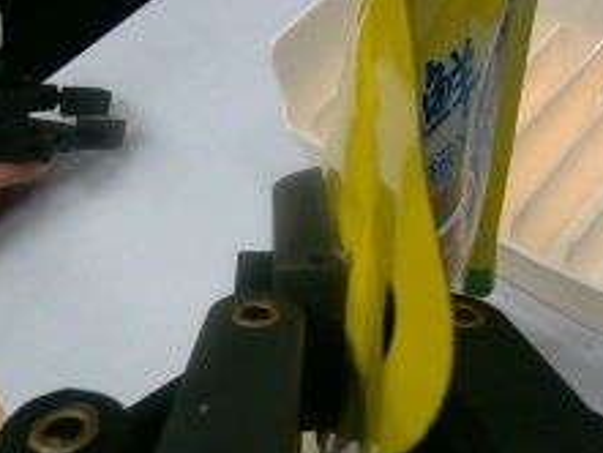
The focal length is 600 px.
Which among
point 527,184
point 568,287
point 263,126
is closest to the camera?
point 568,287

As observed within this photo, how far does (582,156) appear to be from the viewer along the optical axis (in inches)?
11.54

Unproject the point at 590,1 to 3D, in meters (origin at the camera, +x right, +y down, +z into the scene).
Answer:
(0.151, -0.118, 0.312)

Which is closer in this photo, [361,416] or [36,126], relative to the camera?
[361,416]

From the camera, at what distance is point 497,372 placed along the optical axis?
0.065 m

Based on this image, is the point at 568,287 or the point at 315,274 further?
the point at 568,287

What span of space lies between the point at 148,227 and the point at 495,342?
14.13 inches

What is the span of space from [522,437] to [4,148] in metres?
0.406

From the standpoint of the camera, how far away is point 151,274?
1.244 feet

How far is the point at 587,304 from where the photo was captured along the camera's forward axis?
10.37 inches

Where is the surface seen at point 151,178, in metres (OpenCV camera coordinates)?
(-0.112, -0.036, 0.434)

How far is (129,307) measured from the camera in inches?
14.53

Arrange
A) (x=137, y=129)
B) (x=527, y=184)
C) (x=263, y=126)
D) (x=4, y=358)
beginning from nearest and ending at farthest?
(x=527, y=184), (x=4, y=358), (x=263, y=126), (x=137, y=129)

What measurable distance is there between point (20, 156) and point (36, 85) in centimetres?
8.1

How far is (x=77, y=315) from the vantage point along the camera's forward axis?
1.233 ft

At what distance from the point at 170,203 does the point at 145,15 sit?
270mm

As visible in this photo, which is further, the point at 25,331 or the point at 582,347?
the point at 25,331

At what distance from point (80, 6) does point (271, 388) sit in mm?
1136

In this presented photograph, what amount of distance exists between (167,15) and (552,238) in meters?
0.428

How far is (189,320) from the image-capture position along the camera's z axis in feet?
1.151

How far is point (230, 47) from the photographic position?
0.509 meters

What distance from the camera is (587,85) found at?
1.041ft

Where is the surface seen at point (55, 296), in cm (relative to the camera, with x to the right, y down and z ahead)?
(-16.5, 4.7, 39.0)
